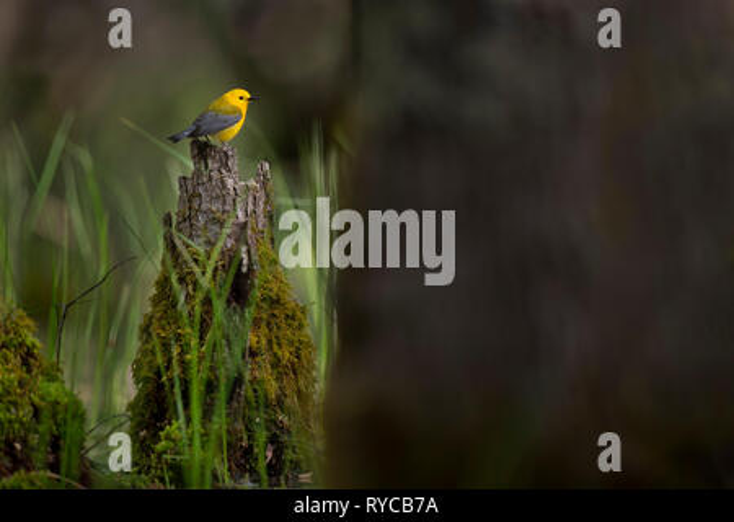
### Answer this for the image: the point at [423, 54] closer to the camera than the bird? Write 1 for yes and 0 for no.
1

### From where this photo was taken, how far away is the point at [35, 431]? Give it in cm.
Around 161 centimeters.

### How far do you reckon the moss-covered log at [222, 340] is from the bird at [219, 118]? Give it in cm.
About 34 centimeters, straight-line.

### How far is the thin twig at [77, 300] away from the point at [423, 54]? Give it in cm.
It's about 76 centimeters.

